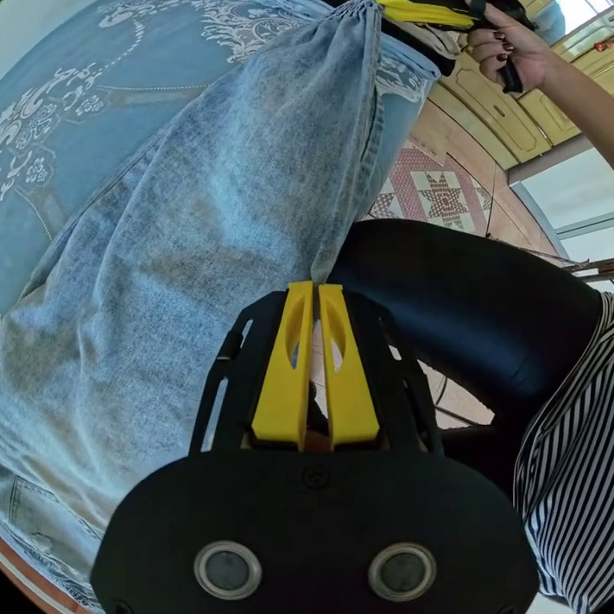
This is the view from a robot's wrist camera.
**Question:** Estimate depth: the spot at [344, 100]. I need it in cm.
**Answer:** Close to 26.6 centimeters.

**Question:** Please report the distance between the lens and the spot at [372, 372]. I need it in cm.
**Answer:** It's 7.9 centimeters away.

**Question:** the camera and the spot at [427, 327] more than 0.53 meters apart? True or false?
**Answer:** False.

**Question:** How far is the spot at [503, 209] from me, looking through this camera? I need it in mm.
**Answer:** The depth is 1376 millimeters.

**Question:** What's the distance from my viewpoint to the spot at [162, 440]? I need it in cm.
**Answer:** It's roughly 22.9 centimeters from the lens.

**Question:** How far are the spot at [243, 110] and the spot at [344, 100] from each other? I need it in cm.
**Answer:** Around 14.2 centimeters.

